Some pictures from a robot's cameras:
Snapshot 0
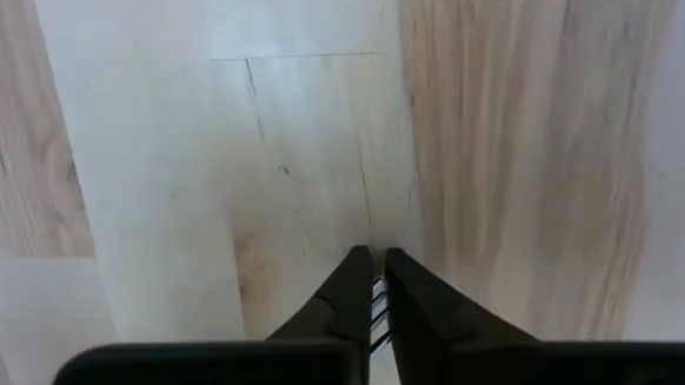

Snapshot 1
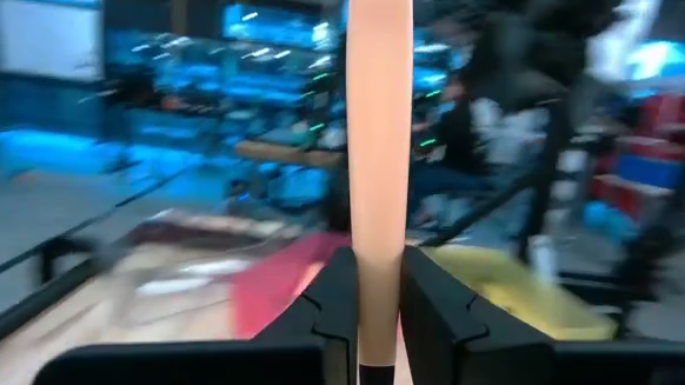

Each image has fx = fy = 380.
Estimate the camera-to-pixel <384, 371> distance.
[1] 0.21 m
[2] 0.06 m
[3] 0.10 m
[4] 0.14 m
3
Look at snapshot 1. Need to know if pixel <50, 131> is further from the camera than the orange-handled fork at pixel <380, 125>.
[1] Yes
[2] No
1
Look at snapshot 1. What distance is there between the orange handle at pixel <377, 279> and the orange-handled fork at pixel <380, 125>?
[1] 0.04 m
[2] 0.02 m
1
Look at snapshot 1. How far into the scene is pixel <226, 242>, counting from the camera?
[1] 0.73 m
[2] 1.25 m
1
